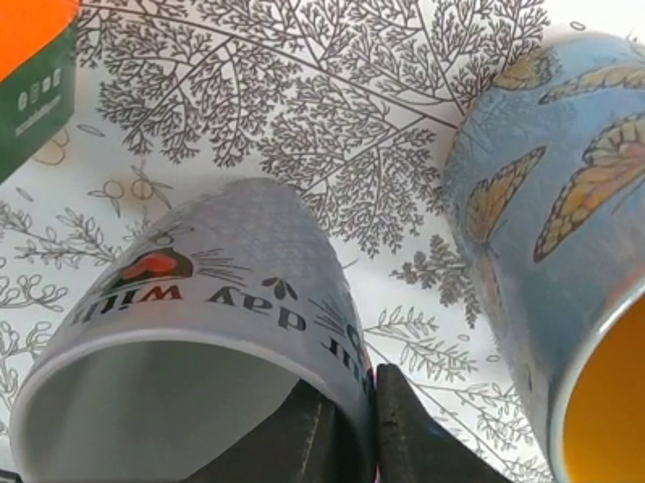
Which has the larger depth value, pixel column 248, row 191 or pixel column 25, row 354?
pixel column 25, row 354
Is pixel column 152, row 262 or pixel column 348, row 244 the nearer one?
pixel column 152, row 262
distance pixel column 537, row 193 and pixel column 126, row 33
[meters] Just the number.
0.125
Find the real distance, not the image one, between pixel column 25, row 354 and pixel column 248, row 191. [meters] Just the number.
0.121
Give the depth of pixel column 126, row 33 relative to the camera. [meters] Just the number.
0.188
Please determine how far apart pixel column 152, row 262 and pixel column 518, row 301 are. [meters] Just the number.
0.072
Need depth of pixel column 518, row 301 from the camera. [meters] Just the number.
0.123
How far off is pixel column 537, row 193 from whoever took this picture (meters)? Just the number.
0.132
